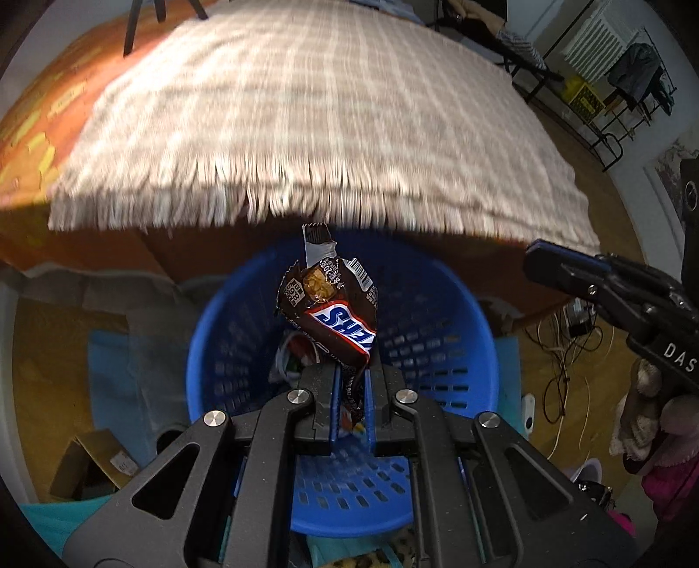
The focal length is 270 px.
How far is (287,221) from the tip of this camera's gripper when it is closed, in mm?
81

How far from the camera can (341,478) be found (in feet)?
0.74

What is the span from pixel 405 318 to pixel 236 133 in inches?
10.03

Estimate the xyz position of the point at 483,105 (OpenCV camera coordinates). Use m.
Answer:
(0.185, -0.237, 0.285)

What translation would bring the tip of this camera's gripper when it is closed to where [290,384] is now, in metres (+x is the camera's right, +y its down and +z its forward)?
(-0.081, 0.110, 0.204)

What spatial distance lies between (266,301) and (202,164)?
0.14m

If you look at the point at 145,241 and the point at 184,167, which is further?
the point at 145,241

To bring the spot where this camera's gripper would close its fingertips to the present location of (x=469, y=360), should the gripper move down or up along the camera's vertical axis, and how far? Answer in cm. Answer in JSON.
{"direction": "down", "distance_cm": 4.5}

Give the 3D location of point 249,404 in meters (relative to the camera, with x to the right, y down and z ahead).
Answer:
(-0.123, 0.156, 0.284)

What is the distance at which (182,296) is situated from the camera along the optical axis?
0.37 metres

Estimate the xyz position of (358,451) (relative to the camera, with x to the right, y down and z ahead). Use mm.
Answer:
(9, 225, 294)

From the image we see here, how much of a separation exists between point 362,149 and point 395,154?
26 mm

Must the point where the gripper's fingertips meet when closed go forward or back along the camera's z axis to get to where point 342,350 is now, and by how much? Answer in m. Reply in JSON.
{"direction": "back", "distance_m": 0.037}

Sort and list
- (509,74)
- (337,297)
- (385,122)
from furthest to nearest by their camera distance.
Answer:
1. (509,74)
2. (385,122)
3. (337,297)

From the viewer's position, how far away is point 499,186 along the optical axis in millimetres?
219

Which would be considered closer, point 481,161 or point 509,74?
point 481,161

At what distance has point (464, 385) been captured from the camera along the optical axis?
0.766 ft

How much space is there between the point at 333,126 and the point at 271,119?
0.150 ft

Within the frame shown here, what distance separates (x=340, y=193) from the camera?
6.27 inches

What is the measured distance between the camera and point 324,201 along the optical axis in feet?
0.51

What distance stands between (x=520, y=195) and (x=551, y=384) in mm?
632

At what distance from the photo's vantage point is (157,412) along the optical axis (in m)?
0.30

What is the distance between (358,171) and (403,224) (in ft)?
0.15

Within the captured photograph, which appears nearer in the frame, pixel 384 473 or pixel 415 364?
pixel 384 473

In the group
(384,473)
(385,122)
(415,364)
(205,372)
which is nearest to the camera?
(205,372)

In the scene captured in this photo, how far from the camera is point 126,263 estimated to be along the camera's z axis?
0.22 meters

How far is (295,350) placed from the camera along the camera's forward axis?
357mm
